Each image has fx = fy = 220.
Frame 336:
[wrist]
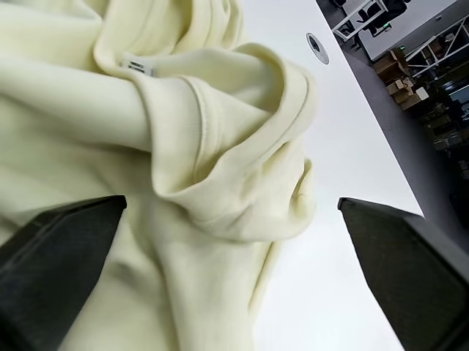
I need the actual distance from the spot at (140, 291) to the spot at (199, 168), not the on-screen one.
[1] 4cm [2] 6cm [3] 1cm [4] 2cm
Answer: [2]
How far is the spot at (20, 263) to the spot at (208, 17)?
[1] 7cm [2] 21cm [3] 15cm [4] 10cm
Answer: [3]
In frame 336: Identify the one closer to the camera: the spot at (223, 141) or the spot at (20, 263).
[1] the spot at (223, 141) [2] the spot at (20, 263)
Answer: [2]
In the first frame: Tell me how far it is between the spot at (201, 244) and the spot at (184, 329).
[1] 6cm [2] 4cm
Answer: [2]
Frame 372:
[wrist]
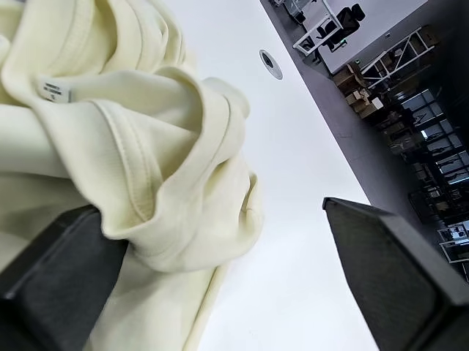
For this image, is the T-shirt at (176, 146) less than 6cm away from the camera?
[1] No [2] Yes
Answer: [1]
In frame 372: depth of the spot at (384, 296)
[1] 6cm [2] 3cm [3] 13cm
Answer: [1]
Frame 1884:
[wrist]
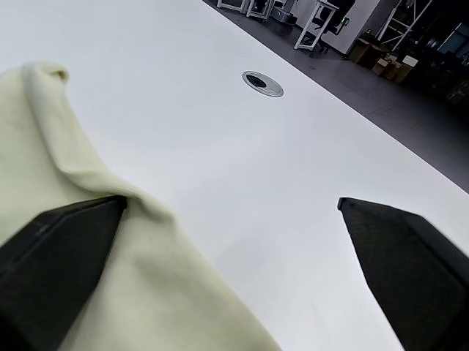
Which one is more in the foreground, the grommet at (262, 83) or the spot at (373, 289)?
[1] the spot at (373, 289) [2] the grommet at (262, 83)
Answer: [1]
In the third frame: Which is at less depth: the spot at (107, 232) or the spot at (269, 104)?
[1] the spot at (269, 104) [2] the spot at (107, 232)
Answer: [2]
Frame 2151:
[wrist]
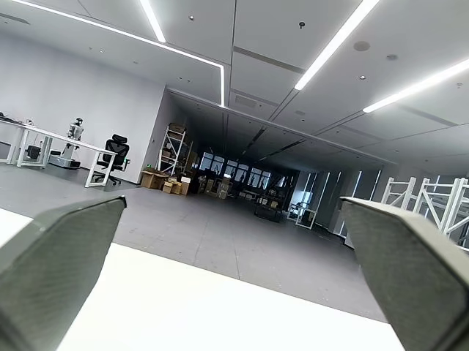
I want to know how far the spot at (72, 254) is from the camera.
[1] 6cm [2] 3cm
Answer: [1]
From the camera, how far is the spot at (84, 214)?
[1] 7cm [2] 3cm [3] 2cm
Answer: [1]
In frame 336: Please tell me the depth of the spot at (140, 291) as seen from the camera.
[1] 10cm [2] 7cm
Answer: [1]
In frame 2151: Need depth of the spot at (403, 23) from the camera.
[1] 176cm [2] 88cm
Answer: [1]
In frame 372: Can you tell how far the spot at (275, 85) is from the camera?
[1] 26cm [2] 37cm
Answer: [2]
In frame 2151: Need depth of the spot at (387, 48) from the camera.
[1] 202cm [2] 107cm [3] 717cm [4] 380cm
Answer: [1]
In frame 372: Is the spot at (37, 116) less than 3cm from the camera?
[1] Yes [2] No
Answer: [2]
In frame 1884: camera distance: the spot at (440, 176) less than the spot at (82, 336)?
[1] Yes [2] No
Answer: [2]
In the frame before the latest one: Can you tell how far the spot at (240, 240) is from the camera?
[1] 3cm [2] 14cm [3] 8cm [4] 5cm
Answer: [2]
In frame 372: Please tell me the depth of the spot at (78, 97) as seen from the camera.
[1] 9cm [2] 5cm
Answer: [1]
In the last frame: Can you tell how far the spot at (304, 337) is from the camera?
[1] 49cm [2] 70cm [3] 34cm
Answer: [3]
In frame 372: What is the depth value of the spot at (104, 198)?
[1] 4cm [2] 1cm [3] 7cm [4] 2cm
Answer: [3]
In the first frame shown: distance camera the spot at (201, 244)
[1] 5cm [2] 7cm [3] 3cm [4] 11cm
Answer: [4]
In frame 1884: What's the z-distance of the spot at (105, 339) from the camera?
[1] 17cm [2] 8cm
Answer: [2]
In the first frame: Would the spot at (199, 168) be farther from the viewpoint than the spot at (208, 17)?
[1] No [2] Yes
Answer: [1]
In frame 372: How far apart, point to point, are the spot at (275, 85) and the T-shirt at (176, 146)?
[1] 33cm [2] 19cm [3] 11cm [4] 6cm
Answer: [1]
